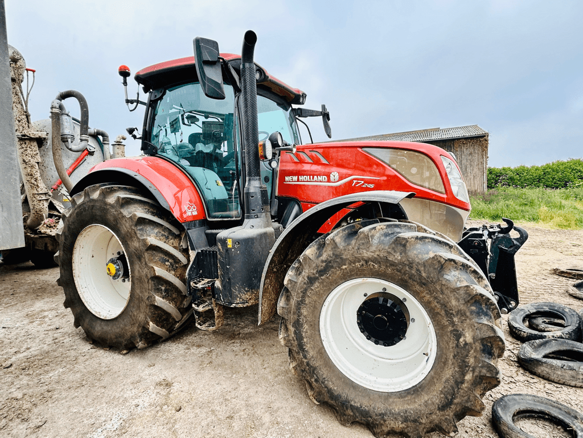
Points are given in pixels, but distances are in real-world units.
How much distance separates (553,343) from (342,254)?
1992 mm

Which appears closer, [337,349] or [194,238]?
[337,349]

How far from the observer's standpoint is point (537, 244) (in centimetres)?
707

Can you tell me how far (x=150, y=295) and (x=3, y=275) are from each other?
471cm

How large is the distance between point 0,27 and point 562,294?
5.98 meters

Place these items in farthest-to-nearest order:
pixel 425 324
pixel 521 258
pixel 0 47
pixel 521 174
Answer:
pixel 521 174
pixel 521 258
pixel 0 47
pixel 425 324

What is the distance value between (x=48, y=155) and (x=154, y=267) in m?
4.79

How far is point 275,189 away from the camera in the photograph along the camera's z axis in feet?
9.57

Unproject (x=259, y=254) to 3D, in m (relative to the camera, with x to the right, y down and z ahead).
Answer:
(-0.23, 0.25, 2.38)

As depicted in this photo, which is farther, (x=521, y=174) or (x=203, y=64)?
(x=521, y=174)

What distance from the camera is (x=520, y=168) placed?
20.4 m

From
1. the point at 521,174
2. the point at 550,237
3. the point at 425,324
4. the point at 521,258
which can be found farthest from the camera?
the point at 521,174

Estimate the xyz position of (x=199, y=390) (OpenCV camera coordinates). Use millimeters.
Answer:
(-623, 1164, 2260)

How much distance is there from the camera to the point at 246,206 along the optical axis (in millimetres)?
2500

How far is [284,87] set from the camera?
10.4ft

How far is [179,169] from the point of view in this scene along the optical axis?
9.66 ft

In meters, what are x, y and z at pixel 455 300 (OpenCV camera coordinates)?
(0.79, 0.39, 1.60)

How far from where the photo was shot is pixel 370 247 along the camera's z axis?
1791mm

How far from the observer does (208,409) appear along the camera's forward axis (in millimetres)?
2076

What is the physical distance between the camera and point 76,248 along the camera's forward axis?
305 centimetres

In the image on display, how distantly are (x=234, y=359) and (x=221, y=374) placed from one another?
0.21 m

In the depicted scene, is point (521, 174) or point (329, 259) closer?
point (329, 259)

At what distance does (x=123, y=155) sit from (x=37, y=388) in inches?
225
